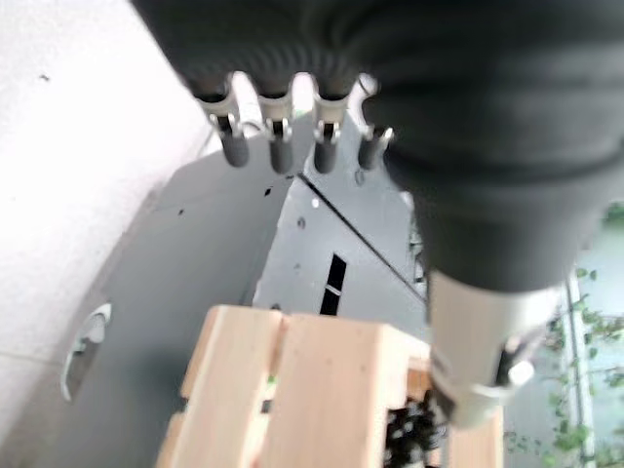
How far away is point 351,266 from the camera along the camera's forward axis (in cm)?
37.1

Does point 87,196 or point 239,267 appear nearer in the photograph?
point 239,267

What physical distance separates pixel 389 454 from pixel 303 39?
0.318 metres

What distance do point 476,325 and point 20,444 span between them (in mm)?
620

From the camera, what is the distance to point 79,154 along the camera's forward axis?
50.5 cm

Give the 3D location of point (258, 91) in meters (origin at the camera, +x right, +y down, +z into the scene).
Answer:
(-0.022, -0.059, 0.112)

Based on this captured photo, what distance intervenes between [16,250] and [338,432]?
1.785 feet

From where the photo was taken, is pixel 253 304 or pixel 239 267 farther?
pixel 239 267

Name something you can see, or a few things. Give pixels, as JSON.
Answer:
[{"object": "pale floor", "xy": [68, 146]}]

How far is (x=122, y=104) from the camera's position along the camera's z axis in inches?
22.18

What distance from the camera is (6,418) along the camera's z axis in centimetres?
40.9

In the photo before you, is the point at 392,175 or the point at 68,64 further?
the point at 68,64

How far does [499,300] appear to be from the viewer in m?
0.067

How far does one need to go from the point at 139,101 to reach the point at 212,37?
658 mm

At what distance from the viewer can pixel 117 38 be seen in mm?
561

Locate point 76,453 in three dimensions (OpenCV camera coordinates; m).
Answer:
(-0.224, 0.187, 0.281)

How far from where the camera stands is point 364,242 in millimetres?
403

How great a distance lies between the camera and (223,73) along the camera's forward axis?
0.265ft
